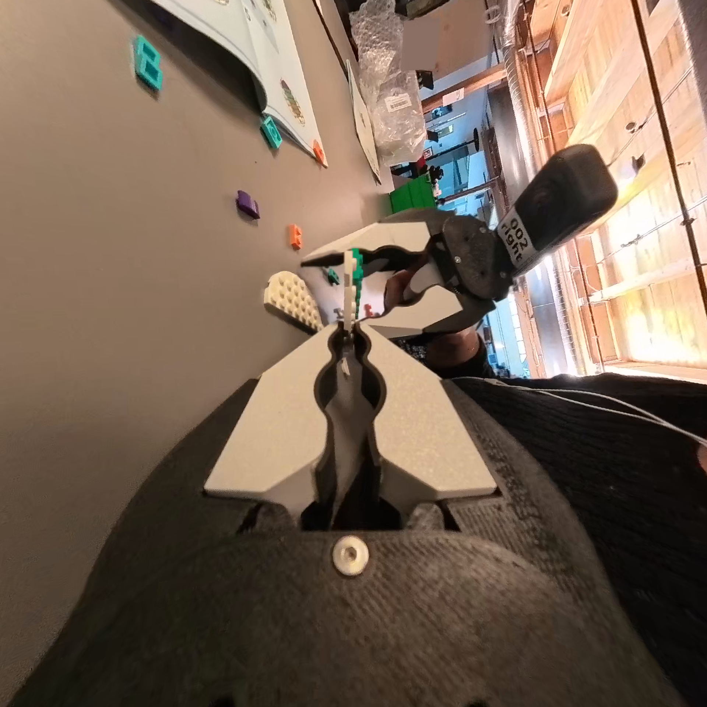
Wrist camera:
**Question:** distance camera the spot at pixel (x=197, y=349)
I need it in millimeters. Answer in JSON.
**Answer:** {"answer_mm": 117}

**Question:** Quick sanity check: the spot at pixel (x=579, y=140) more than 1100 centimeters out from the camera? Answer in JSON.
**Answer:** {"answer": false}

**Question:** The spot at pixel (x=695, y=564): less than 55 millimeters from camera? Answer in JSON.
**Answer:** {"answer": false}

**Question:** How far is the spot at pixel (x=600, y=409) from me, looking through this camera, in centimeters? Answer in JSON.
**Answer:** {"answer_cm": 23}

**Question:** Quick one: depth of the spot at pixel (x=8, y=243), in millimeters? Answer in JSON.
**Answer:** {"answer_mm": 72}

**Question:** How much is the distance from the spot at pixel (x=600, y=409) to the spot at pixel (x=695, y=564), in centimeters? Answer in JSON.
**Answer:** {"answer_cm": 12}

